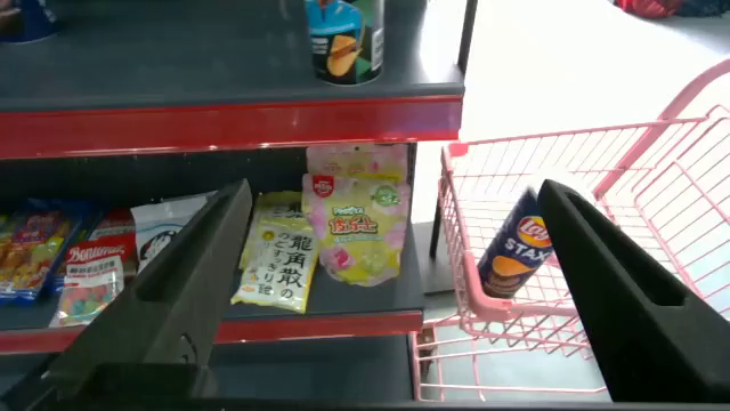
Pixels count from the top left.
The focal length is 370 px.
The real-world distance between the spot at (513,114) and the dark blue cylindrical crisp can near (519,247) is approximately 1.80 metres.
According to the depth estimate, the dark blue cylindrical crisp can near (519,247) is 0.44 metres from the camera.
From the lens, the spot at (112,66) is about 0.39 metres away.
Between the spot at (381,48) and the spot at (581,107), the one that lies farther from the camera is the spot at (581,107).
